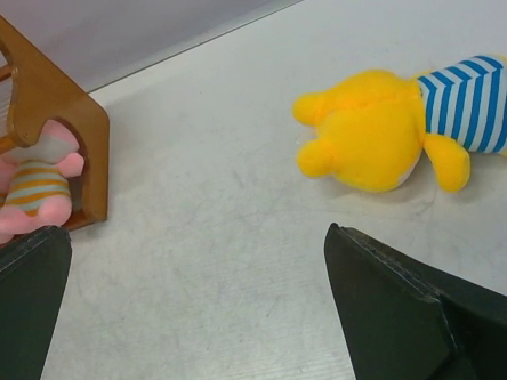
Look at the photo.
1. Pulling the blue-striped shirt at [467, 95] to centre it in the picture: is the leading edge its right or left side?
left
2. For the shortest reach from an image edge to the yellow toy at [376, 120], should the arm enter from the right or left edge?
right
